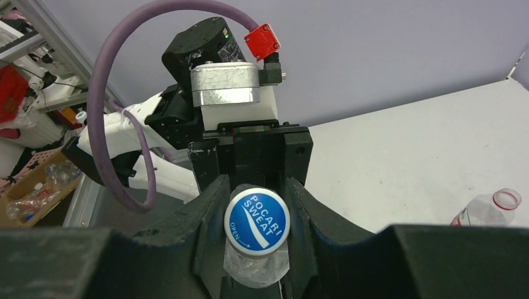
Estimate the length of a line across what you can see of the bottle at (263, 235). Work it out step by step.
True size ≈ 2.5 cm
Endpoints: (226, 235), (287, 236)
Apparent size = sqrt((287 - 226)^2 + (236 - 235)^2) = 61 px
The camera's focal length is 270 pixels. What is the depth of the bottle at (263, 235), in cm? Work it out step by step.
Depth = focal length * true size / apparent size = 270 * 2.5 / 61 = 11.1 cm
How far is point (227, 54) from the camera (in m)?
0.241
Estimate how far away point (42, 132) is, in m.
2.021
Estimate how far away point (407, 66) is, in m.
0.690
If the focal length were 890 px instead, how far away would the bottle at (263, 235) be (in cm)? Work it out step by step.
Depth = focal length * true size / apparent size = 890 * 2.5 / 61 = 36.5 cm
